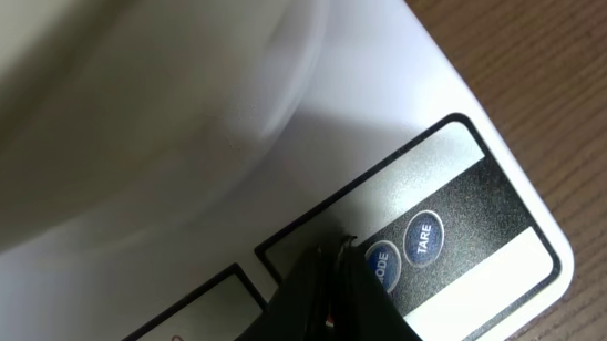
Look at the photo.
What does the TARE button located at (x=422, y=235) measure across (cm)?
1.1
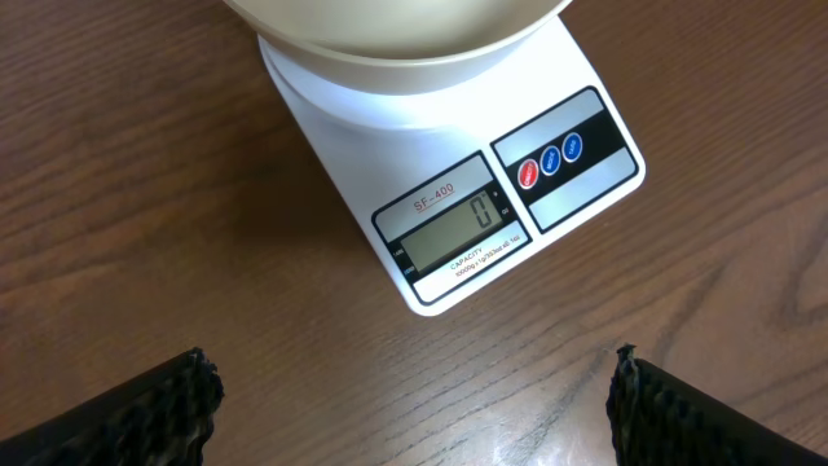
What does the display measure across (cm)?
1.9
